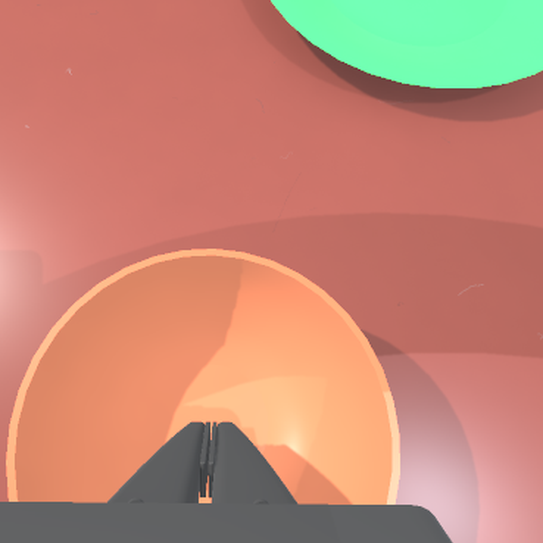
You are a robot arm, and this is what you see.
[INFO] the surface at (403,225) left or right of hand: Right.
[INFO] left or right from the jaws to the surface at (424,187): Right.
[INFO] the bowl at (200,368) depth along approach from the jaw tips: 3.5 cm.
[INFO] the surface at (124,106) left or right of hand: Left.
[INFO] the surface at (124,106) along-axis distance ahead of gripper: 10.7 cm.
